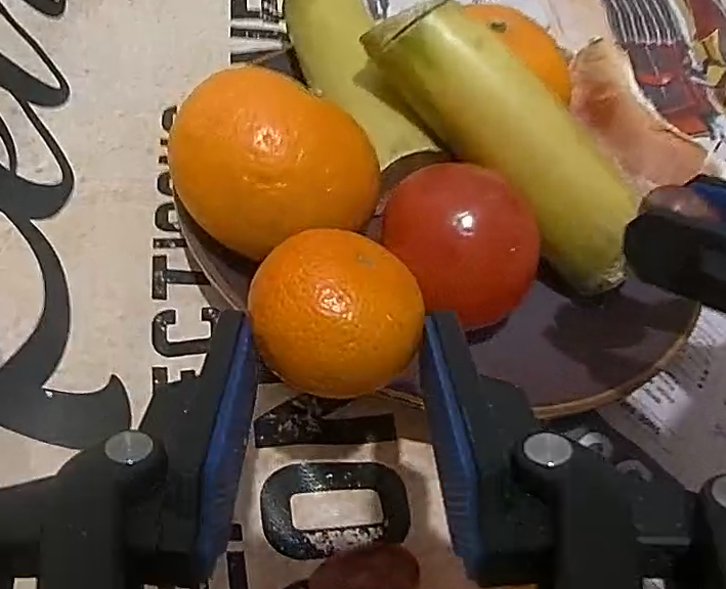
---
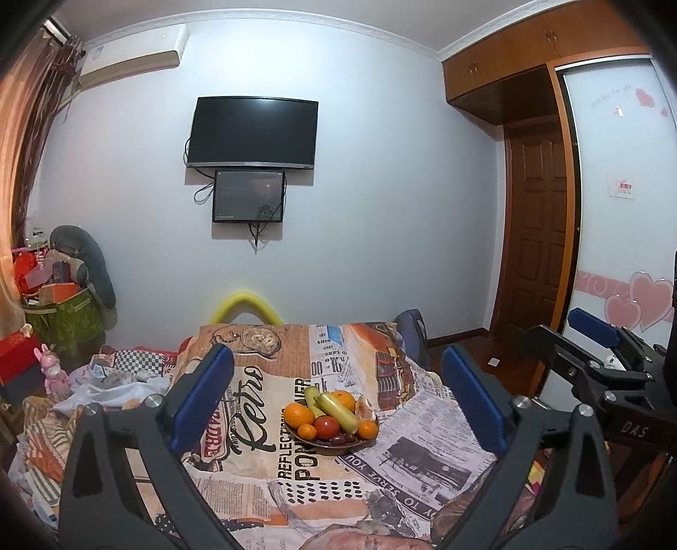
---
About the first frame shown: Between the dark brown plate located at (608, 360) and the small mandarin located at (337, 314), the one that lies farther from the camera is the dark brown plate.
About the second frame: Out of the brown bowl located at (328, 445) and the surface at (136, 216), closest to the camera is the brown bowl located at (328, 445).
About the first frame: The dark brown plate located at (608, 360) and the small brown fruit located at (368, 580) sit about 4 inches from each other.
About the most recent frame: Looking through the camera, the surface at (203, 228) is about 51 inches away.
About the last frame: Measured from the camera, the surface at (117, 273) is 45 inches away.
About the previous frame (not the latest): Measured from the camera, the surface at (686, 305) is 8 inches away.
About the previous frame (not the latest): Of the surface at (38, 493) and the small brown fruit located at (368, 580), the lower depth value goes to the surface at (38, 493).
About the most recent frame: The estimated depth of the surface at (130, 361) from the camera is 28 inches.
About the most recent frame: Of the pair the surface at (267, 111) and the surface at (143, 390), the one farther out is the surface at (267, 111).
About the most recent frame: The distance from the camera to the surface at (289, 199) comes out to 56 inches.
